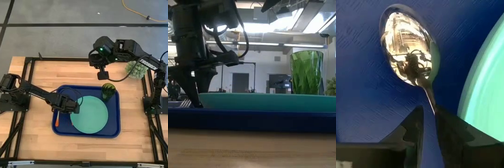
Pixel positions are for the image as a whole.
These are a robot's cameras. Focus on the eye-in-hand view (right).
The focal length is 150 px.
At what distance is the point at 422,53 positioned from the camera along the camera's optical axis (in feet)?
0.320

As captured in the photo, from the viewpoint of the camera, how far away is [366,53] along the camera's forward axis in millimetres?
98

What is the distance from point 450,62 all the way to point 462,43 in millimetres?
15

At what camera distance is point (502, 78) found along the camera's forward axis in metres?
0.120

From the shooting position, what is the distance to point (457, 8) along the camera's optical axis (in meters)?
0.102

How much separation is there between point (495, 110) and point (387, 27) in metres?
0.104

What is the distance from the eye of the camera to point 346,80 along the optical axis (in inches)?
3.91

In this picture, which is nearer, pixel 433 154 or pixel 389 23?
pixel 389 23

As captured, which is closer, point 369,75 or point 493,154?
point 493,154

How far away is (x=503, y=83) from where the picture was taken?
12.1 centimetres

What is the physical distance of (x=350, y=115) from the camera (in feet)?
0.349

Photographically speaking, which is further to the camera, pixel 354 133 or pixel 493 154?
pixel 354 133

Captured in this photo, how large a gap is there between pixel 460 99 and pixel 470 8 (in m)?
0.065

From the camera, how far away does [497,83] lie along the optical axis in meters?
0.120

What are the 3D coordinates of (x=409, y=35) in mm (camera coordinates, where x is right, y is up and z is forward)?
(-7, 30, 95)

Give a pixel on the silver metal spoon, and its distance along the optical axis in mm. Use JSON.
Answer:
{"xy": [407, 49], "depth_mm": 97}

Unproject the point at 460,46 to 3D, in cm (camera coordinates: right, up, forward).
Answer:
(2.9, 2.7, 10.9)

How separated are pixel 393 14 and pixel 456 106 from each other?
8.0cm
